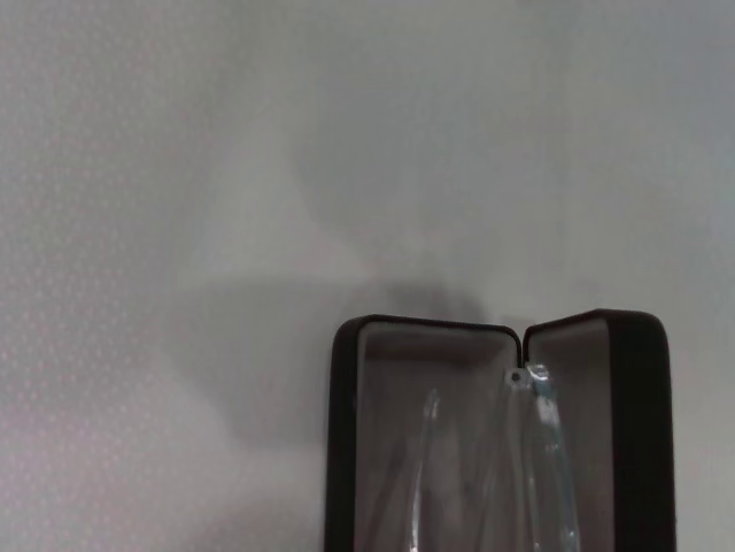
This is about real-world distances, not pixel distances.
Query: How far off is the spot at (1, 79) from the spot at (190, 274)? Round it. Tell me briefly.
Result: It comes to 3 inches.
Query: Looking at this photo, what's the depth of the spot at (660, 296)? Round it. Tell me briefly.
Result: 11 inches, roughly.
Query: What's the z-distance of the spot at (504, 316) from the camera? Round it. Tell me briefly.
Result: Estimated at 9 inches.
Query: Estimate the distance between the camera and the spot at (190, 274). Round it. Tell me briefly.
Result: Roughly 8 inches.
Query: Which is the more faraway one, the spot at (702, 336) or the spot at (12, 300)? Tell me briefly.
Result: Probably the spot at (702, 336).
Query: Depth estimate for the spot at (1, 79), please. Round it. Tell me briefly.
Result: Its depth is about 7 inches.
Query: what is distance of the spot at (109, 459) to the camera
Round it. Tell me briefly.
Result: Estimated at 7 inches.
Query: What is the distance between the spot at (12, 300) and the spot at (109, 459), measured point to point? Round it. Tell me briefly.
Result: I'd say 2 inches.
